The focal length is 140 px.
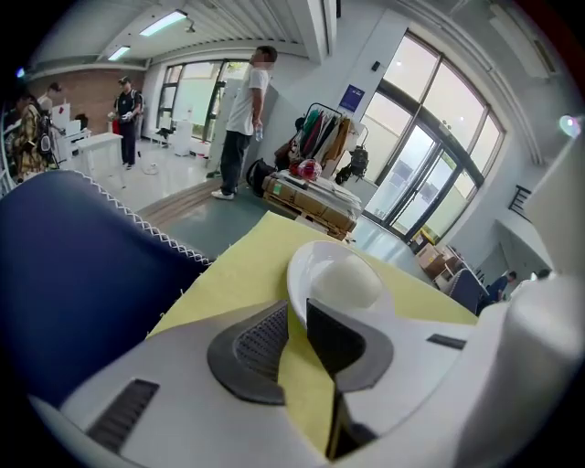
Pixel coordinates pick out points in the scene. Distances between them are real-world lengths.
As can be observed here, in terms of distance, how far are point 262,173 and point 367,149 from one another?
85.03 inches

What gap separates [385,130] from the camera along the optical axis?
204.6 centimetres

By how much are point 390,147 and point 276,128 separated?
89.61 inches

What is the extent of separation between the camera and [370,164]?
2446 mm

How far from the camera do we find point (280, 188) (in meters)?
1.640

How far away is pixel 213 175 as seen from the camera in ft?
7.548

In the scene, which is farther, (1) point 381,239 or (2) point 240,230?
(1) point 381,239

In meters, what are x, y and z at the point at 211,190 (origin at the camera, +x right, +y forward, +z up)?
(-1.202, 1.795, 0.612)

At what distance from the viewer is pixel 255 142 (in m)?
2.264

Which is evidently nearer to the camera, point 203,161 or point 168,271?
point 168,271

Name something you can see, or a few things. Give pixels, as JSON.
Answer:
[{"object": "food", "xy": [344, 281]}, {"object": "plate", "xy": [314, 266]}]

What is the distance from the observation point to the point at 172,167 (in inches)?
79.34

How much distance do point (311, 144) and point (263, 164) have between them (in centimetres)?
76.6

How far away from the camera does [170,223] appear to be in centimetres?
100.0

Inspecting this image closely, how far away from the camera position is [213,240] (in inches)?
41.11

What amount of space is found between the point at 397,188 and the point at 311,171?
7.299 ft

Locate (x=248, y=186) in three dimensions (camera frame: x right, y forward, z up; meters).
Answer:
(-0.680, 1.927, 0.674)

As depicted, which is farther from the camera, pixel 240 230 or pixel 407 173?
pixel 407 173
